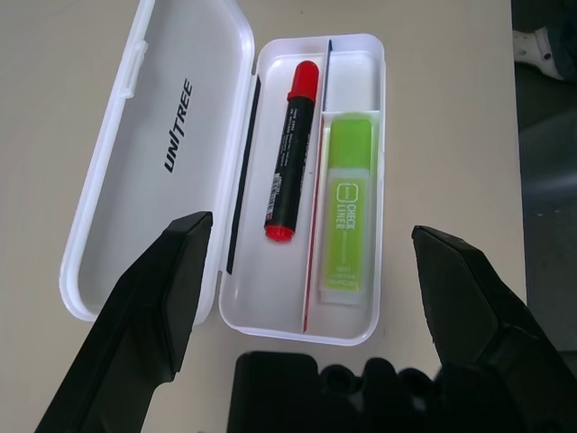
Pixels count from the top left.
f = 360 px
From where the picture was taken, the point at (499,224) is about 7.7 in away.
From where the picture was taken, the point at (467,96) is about 8.8 in away.
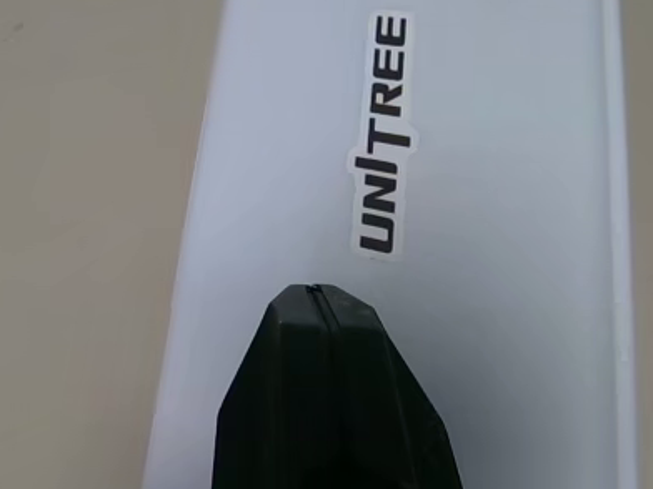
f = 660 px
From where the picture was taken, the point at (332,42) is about 6.2 in away.
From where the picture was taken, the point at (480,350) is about 5.1 in away.
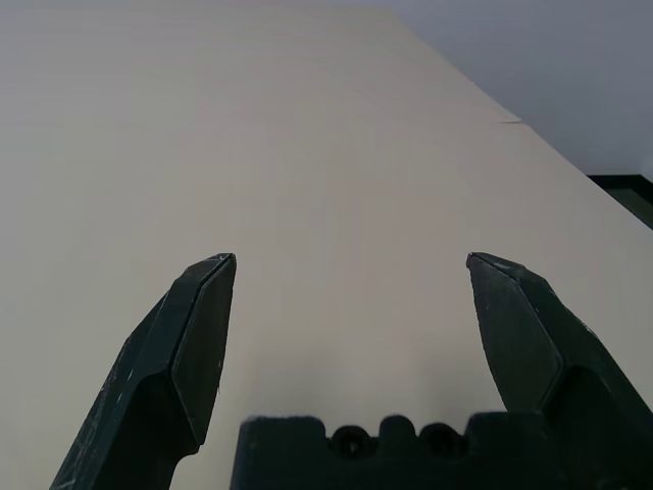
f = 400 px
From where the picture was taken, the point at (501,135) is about 15.1 in away.
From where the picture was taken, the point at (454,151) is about 13.8 in away.
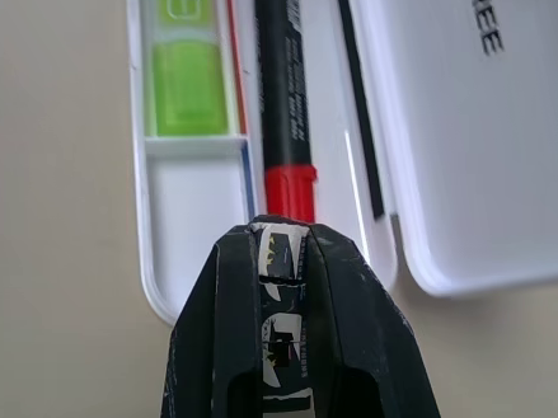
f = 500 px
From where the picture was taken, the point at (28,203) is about 6.5 in away.
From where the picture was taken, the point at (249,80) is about 7.6 in away.
